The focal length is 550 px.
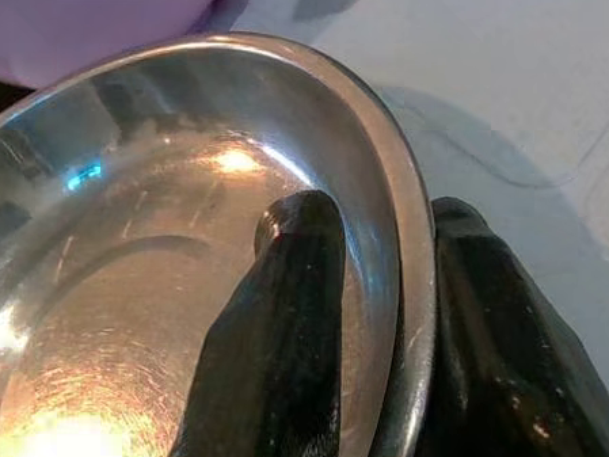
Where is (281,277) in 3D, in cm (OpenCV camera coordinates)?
(-0.3, 0.6, 7.4)

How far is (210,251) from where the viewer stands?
14.5cm

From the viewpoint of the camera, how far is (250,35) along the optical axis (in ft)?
0.431

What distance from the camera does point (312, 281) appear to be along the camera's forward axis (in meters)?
0.073

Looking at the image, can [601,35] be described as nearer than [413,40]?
Yes

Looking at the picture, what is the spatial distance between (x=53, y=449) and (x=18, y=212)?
0.079 metres

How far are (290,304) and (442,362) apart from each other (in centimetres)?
2.0

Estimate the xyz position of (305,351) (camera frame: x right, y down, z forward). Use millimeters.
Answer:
(0, 14, 66)

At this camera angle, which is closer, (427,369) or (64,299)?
(427,369)

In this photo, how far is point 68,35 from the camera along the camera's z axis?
17.9cm

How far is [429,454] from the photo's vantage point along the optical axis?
0.071m

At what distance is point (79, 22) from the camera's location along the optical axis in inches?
6.97

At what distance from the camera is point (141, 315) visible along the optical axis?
14.5cm

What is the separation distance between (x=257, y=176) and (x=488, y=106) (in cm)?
6.3

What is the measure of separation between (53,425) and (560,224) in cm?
12.5

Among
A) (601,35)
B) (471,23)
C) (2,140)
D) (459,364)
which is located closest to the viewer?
(459,364)

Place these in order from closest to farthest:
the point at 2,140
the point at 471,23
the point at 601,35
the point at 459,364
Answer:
the point at 459,364 → the point at 601,35 → the point at 471,23 → the point at 2,140

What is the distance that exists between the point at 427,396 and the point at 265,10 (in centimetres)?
17.1

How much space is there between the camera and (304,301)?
7.0cm

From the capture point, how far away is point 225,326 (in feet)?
0.231

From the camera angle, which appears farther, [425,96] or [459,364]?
[425,96]

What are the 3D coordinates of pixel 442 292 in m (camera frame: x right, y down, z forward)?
(0.019, 0.008, 0.074)

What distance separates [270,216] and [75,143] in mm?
108
